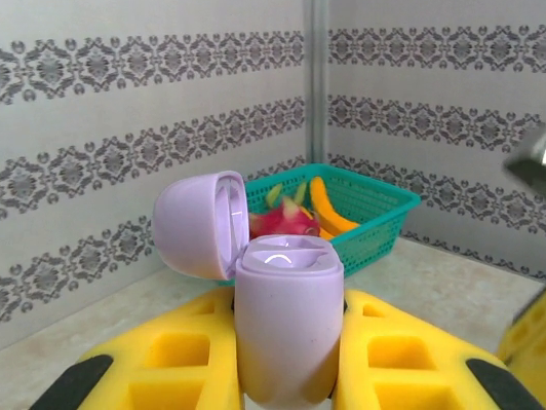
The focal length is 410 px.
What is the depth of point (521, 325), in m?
0.186
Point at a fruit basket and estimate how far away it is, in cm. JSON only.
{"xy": [368, 201], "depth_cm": 73.9}
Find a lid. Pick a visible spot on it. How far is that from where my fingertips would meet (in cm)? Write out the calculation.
Where the fingertips would meet: pixel (289, 314), depth: about 9.4 cm
Lid: pixel (200, 224), depth: about 8.2 cm
Ahead = object depth - fingertip depth = 8.2 - 9.4 = -1.2 cm
Right of the fingertips: about -1.8 cm
Down from the fingertips: about -2.3 cm
Straight-line distance = sqrt(ahead^2 + right^2 + down^2) = sqrt((-1.2)^2 + (-1.8)^2 + (-2.3)^2) = 3.2 cm
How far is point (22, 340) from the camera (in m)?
0.522
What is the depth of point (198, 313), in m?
0.081
